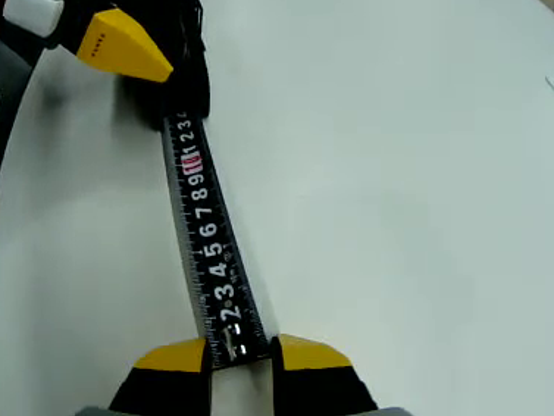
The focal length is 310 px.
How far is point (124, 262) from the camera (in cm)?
14.7
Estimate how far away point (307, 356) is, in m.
0.089
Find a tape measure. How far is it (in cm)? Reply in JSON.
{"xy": [218, 284], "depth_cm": 12.3}
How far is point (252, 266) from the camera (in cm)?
14.3
